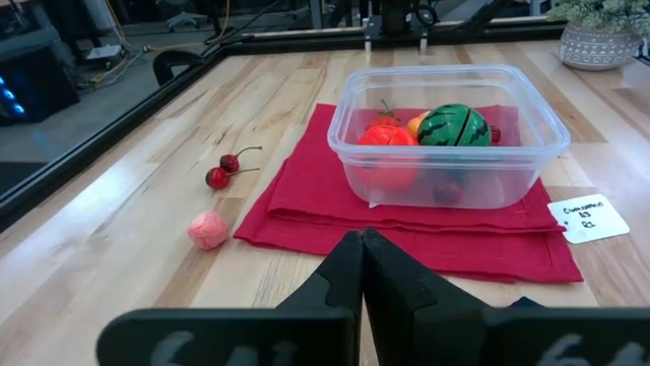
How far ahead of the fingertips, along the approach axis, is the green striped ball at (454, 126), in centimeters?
around 17.2 cm
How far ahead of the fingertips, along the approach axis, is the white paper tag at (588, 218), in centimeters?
around 13.2 cm
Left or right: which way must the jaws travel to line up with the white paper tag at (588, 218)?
right
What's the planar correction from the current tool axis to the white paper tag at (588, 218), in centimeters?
19.0 cm to the right / 5.3 cm down
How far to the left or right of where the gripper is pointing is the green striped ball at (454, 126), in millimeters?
92 mm to the right
